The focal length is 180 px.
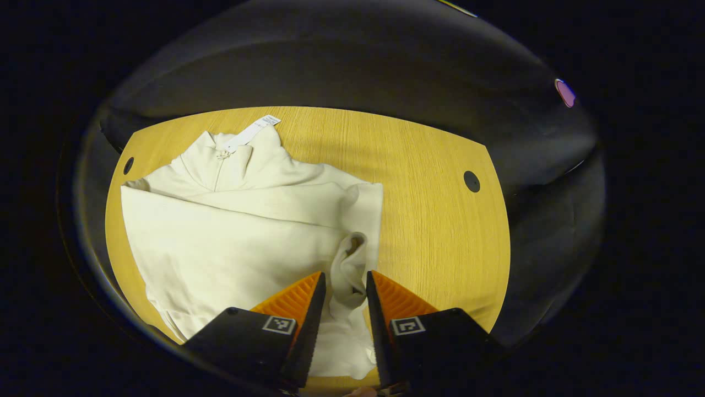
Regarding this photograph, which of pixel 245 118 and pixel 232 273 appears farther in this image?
pixel 245 118

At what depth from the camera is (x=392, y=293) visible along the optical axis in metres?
0.10

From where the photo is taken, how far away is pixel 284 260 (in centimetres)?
19.7

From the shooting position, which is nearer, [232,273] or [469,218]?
[232,273]

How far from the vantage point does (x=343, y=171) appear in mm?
259

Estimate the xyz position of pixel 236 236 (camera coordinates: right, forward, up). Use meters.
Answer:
(-0.154, 0.198, -0.051)

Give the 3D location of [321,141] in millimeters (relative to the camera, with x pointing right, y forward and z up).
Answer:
(-48, 270, 113)

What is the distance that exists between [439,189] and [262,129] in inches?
12.93

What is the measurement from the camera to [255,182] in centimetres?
22.9

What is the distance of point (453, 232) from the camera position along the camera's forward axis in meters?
0.25

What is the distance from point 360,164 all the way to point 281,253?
18.5 cm

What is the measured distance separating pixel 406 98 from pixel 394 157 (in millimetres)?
122

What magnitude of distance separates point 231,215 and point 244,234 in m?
0.04

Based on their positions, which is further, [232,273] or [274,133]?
[274,133]

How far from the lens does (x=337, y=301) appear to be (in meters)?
0.17

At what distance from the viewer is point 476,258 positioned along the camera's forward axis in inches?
9.92

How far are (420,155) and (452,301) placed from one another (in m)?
0.30

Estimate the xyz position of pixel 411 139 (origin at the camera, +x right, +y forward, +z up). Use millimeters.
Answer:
(116, 301, 136)

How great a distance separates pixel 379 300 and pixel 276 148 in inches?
10.56

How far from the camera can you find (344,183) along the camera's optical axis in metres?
0.24

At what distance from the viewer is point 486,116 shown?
233mm
